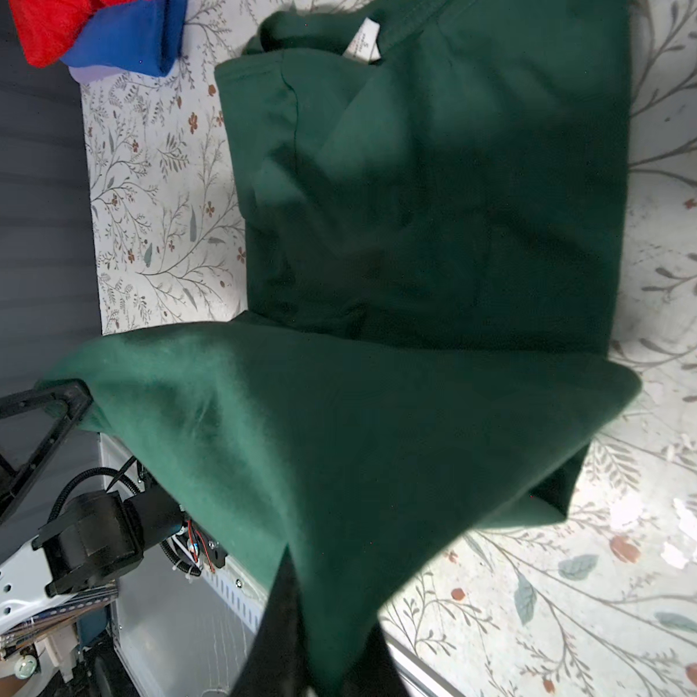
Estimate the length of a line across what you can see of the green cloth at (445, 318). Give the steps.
Physical size ~ 33.9 cm
Endpoints: (222, 64), (579, 470)
Size in pixels = sqrt((579 - 222)**2 + (470 - 64)**2) = 541 px
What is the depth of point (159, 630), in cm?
65.4
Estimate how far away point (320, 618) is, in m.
0.07
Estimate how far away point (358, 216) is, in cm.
24.3
